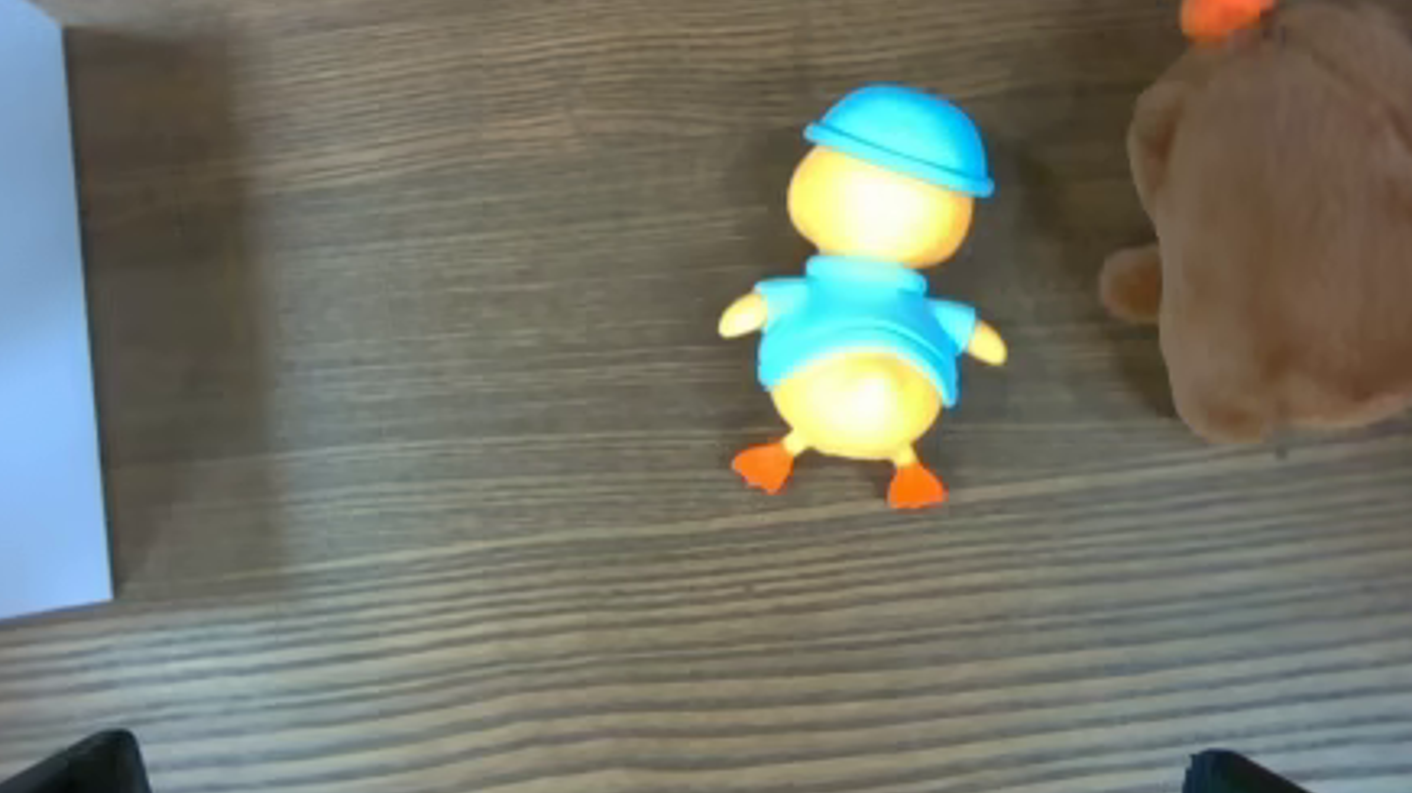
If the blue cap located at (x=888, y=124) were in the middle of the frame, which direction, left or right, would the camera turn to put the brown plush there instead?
right
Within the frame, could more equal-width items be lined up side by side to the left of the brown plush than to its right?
yes
